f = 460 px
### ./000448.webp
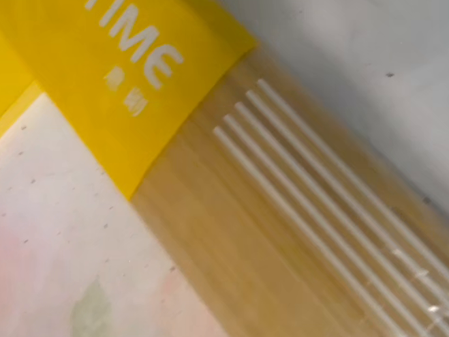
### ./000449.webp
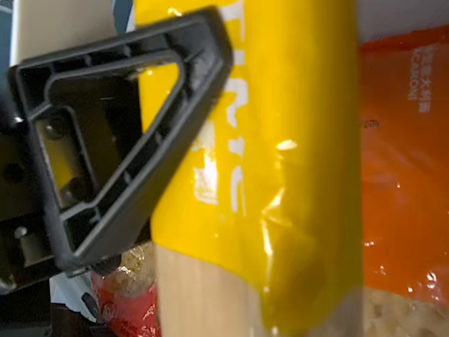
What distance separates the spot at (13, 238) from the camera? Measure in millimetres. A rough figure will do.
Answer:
139 mm.
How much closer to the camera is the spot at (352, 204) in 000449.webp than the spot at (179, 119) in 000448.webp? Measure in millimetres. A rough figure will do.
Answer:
71 mm.
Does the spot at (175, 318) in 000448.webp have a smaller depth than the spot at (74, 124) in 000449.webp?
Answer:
No.
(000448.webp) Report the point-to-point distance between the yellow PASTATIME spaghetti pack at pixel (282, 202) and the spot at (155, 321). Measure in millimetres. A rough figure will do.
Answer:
108 mm.
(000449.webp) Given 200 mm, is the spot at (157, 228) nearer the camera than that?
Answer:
Yes.
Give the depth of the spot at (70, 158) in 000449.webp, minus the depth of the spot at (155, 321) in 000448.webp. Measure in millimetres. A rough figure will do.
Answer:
-98 mm.
